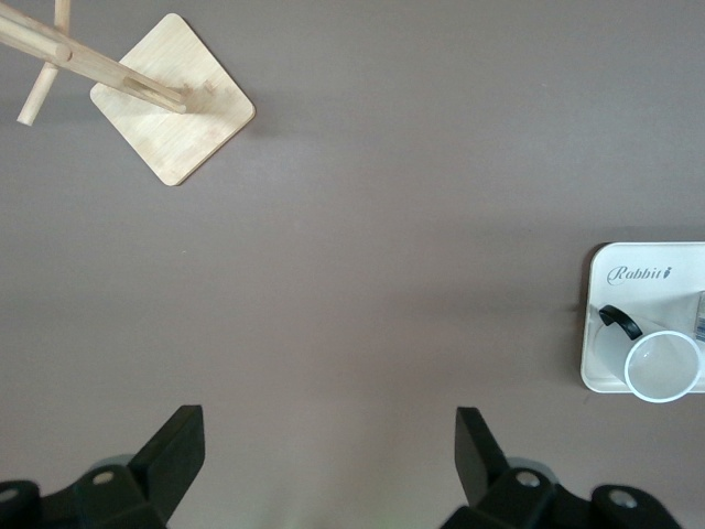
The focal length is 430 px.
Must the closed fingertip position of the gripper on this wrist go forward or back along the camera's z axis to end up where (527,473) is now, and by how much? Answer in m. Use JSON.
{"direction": "back", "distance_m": 0.058}

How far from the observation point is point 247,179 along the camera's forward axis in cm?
58.2

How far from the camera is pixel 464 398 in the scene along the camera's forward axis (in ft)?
2.082

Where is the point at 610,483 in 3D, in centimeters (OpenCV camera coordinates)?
(39.5, 33.2, 65.6)

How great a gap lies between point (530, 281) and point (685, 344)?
0.656ft

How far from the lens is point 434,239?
592 mm

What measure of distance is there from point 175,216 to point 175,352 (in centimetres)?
20.0

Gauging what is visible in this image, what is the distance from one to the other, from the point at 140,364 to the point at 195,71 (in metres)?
0.423

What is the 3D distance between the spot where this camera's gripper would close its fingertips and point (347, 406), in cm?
49.7

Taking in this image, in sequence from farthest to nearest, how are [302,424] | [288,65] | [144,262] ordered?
1. [302,424]
2. [144,262]
3. [288,65]

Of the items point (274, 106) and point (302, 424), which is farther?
point (302, 424)

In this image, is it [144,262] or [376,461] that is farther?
[376,461]

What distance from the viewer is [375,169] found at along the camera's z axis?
1.892ft

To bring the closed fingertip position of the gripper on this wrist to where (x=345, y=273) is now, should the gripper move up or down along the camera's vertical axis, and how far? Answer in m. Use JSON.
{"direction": "up", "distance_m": 0.056}

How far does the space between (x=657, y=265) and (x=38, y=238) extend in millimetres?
873

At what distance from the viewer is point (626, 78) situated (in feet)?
1.803

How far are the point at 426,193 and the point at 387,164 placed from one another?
0.066 m

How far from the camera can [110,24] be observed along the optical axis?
550 millimetres

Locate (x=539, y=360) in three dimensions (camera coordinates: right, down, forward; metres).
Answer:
(0.268, 0.134, 0.622)

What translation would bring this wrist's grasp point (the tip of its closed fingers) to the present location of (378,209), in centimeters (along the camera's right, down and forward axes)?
(4.1, -14.3, 42.2)

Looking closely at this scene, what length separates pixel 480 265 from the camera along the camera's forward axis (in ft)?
1.961

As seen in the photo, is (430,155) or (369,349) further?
(369,349)

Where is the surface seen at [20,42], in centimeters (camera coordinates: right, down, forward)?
(-21.1, -14.3, 26.8)

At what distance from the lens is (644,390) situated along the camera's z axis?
0.551 m

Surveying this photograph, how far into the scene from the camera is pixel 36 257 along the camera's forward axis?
1.992 feet

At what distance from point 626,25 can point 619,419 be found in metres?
0.547

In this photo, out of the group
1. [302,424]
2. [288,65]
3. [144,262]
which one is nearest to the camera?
[288,65]
